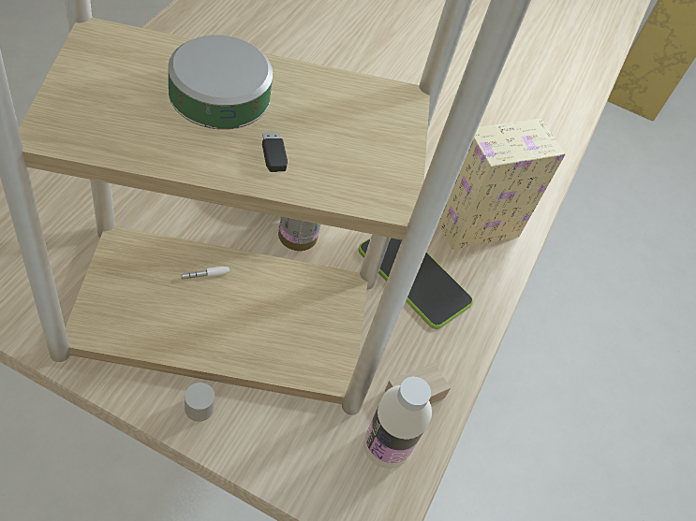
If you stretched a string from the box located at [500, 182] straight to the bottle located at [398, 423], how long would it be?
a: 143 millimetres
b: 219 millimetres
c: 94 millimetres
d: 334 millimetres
d: 334 millimetres
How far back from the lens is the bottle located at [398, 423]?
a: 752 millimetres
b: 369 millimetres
a: 752 millimetres
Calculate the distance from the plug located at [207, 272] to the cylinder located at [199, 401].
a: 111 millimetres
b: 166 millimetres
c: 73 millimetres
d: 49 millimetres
b: 166 millimetres
